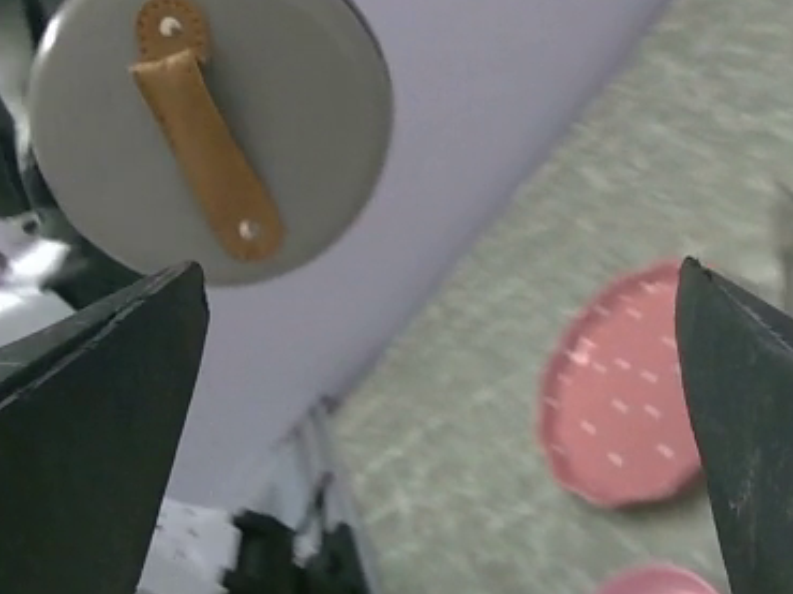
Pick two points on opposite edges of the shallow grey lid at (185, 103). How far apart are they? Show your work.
Actual size ≈ 10.2 cm
Edges: (34, 76), (388, 140)
Size in pixels = √((388 - 34)² + (140 - 76)²) = 360 px
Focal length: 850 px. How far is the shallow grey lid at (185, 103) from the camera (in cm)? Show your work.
Depth = focal length · actual size / size in pixels = 850 · 10.2 / 360 = 24.1 cm
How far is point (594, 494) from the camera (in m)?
0.599
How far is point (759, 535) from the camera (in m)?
0.105
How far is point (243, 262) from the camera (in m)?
0.262
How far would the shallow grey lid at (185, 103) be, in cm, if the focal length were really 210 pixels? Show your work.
Depth = focal length · actual size / size in pixels = 210 · 10.2 / 360 = 6.0 cm
